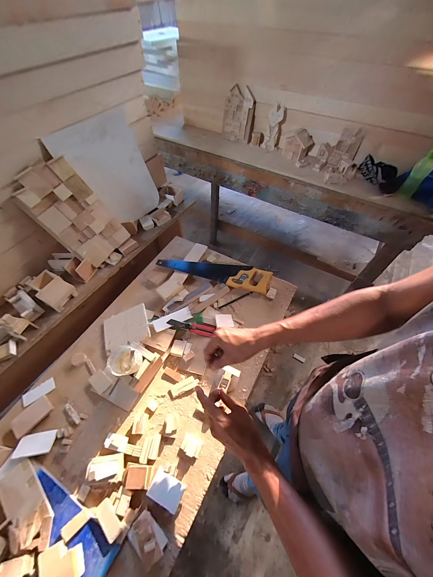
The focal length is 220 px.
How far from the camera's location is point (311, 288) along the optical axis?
163.6cm

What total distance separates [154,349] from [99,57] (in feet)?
2.867

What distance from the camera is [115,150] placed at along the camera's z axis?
0.775 metres

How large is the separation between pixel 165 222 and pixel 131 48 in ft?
1.735

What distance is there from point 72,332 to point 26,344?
0.996 ft

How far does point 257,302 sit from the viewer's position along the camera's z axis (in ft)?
2.423

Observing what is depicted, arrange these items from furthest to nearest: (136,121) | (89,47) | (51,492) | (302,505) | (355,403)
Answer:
(136,121) > (89,47) > (51,492) > (302,505) > (355,403)

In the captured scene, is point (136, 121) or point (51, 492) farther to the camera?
point (136, 121)

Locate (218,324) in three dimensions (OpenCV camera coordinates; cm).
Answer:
(0.5, 10.9, 66.8)

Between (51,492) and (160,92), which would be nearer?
(51,492)

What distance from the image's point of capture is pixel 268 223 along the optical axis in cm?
205.2

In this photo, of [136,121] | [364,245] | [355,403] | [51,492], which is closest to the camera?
[355,403]

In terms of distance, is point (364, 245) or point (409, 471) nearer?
point (409, 471)

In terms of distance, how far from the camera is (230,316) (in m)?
0.692

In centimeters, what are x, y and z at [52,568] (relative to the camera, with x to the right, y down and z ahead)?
(-29.7, 50.7, 39.8)

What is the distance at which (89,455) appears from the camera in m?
0.515

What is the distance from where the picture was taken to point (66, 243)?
0.720 metres

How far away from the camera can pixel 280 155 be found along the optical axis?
51.78 inches

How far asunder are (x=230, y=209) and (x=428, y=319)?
2094mm

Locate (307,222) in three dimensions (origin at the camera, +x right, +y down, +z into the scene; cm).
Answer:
(82.5, -60.1, 200.1)

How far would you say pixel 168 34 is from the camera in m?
1.398

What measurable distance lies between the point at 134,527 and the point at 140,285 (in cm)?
60.4

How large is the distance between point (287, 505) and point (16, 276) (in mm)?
922
